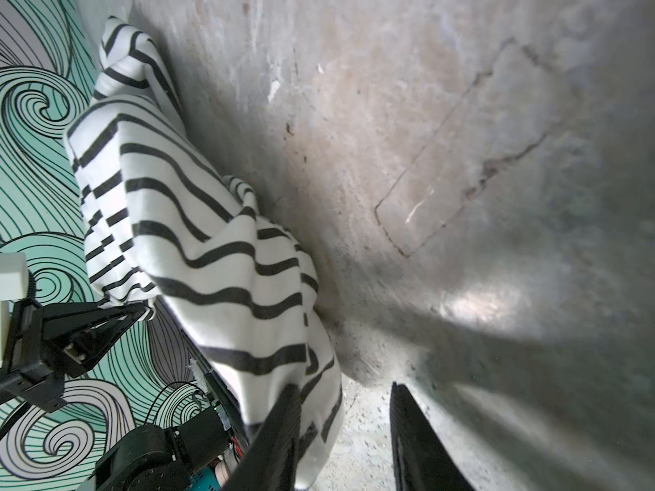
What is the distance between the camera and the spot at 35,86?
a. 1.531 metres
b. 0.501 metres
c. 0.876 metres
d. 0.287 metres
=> b.
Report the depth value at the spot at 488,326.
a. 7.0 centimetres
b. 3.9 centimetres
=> a.
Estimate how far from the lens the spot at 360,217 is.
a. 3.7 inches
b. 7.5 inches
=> a.
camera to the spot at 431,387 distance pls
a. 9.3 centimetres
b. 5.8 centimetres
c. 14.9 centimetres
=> a.
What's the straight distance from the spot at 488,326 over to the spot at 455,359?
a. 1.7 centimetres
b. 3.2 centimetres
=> a.
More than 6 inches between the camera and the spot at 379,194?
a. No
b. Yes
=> a.
